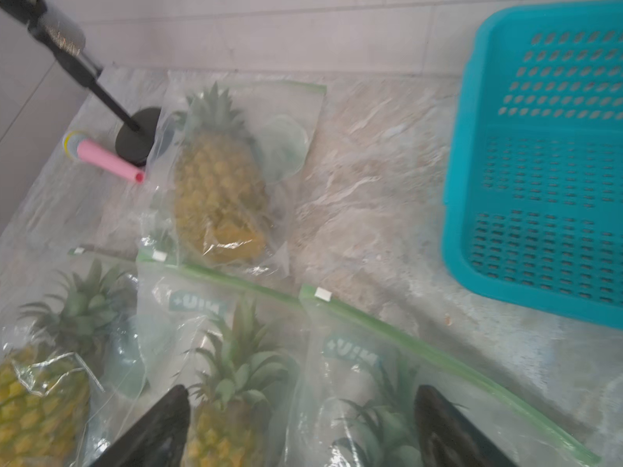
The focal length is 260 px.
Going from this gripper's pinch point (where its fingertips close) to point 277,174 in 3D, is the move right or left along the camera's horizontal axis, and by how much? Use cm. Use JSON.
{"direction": "left", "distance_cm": 4.9}

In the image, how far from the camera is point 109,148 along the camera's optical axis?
0.511 metres

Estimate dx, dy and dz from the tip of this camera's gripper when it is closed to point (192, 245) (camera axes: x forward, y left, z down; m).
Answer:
(0.171, 0.119, -0.044)

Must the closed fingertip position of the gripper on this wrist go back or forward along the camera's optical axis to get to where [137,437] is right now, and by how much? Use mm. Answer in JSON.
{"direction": "back", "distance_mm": 28}

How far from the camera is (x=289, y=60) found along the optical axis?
43.2cm

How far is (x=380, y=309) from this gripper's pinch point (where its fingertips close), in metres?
0.220

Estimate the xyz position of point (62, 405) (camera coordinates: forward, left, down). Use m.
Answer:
(0.270, 0.276, 0.178)

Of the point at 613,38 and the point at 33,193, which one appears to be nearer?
the point at 613,38

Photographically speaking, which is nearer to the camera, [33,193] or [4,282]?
[4,282]

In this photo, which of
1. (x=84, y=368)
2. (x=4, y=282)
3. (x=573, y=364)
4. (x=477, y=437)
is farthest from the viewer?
(x=4, y=282)

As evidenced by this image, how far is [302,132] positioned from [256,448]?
14.82 inches

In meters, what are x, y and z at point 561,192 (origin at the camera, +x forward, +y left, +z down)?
(0.299, -0.272, -0.041)

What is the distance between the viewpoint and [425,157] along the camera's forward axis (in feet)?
1.159

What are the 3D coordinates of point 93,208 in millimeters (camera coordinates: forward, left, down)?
(460, 394, -41)

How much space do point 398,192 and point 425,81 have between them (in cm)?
17.5

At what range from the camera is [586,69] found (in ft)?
0.927

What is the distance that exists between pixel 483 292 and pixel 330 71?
1.240ft

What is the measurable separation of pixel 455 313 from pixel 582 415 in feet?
0.390

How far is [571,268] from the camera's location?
0.270m

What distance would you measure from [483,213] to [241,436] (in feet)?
1.076

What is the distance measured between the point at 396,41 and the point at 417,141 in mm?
129

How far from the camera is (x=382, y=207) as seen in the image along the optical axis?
1.116ft

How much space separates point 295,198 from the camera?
375 mm

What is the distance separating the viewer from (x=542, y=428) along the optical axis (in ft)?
0.752

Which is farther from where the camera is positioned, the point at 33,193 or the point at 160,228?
the point at 33,193

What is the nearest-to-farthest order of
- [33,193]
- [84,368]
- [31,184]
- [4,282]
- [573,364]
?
[573,364] < [84,368] < [4,282] < [33,193] < [31,184]

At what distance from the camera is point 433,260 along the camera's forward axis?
0.995 feet
